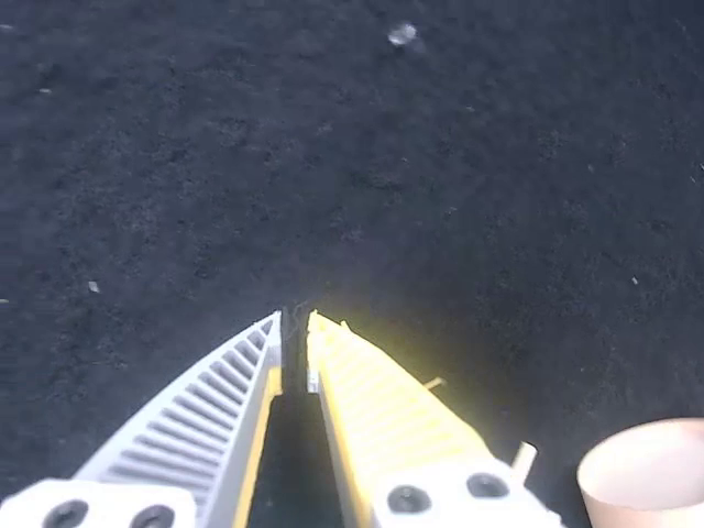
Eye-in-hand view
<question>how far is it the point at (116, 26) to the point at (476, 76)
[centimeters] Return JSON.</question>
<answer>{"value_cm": 11.4}</answer>
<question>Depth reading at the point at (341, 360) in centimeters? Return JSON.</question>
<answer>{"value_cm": 11.6}</answer>
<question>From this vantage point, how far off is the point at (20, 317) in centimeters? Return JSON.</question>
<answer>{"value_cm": 13.1}</answer>
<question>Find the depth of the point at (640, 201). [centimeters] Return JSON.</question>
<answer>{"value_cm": 19.1}</answer>
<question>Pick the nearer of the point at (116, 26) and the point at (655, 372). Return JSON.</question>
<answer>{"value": "point at (116, 26)"}</answer>
